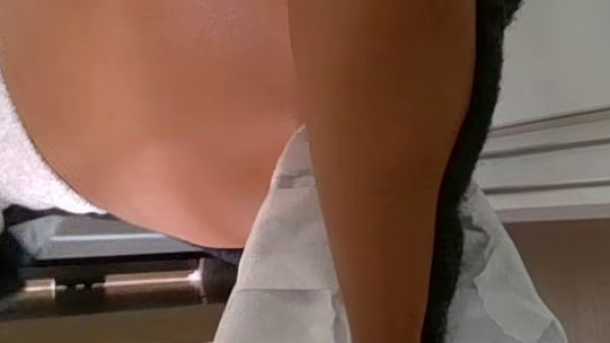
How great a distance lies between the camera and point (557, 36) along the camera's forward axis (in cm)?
70.7

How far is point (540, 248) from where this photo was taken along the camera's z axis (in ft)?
2.633

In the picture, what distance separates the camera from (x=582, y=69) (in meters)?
0.687

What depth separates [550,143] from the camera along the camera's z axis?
0.720m

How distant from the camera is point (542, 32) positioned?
0.722 metres

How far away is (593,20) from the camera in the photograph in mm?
673

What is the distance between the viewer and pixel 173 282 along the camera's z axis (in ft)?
2.887

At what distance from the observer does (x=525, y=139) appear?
74.4 cm

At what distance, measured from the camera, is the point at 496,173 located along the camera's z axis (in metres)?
0.779
